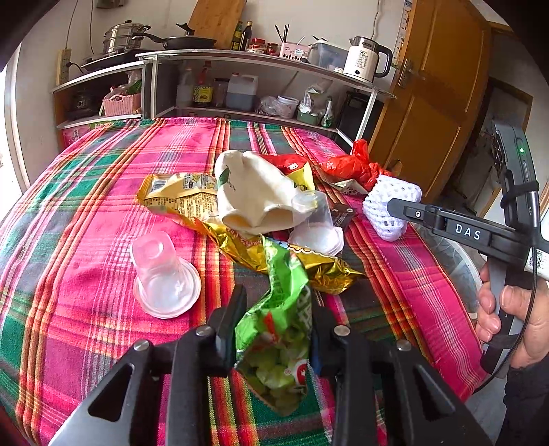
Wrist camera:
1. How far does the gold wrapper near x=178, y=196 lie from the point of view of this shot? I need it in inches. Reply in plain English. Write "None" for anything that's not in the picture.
Roughly 7.2in from the viewpoint.
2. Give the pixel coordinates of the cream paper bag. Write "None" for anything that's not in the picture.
x=254, y=192
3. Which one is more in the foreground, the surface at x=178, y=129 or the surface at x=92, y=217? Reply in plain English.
The surface at x=92, y=217 is closer to the camera.
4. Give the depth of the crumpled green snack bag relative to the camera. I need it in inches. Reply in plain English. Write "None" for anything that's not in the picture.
2.9in.
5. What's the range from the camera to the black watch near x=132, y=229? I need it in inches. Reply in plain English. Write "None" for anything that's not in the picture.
None
